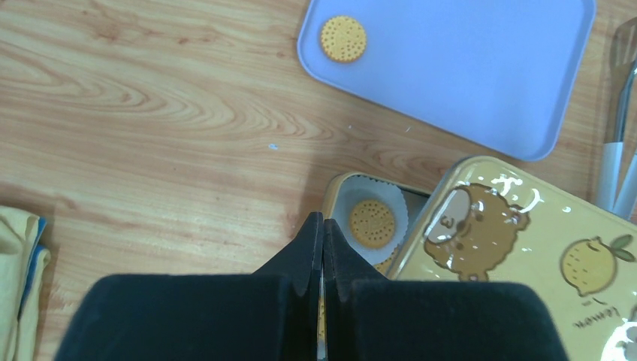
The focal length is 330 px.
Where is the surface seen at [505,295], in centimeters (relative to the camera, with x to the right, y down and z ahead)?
(1.9, 1.2, 3.3)

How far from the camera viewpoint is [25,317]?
0.938 ft

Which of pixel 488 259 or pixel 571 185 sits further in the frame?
pixel 571 185

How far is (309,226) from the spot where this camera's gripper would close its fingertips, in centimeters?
2.2

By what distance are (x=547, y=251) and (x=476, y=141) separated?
0.190 m

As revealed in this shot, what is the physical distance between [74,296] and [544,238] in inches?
15.50

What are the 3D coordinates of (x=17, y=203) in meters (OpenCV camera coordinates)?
(-0.286, 0.018, 0.298)

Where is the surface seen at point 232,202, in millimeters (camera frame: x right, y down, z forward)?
(-92, 19, 327)

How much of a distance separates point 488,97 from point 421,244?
0.794 ft

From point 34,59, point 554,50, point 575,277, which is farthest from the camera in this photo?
point 554,50

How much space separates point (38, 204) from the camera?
0.301 meters

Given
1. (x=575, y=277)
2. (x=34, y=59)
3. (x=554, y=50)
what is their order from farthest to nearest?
(x=554, y=50)
(x=34, y=59)
(x=575, y=277)

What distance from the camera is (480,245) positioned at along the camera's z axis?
19.8 cm

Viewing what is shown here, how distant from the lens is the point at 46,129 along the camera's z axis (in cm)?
30.2

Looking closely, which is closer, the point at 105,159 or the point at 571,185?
the point at 105,159

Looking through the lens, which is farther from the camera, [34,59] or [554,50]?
[554,50]

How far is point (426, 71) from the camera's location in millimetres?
352

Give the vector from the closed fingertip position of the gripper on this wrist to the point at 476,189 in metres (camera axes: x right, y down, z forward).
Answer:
(0.095, -0.015, 0.050)

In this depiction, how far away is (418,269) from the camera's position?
0.203 metres

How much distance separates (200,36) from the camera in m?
0.322

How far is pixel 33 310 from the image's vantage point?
288 millimetres

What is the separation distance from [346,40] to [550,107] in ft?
0.826

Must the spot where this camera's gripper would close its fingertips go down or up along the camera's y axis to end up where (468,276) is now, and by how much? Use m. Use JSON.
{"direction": "down", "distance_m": 0.038}

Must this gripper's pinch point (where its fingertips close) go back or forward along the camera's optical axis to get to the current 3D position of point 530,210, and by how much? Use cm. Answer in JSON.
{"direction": "forward", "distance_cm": 4.3}

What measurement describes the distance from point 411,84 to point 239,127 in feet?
0.617

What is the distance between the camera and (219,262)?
0.325 m

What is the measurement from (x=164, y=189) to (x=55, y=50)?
0.164m
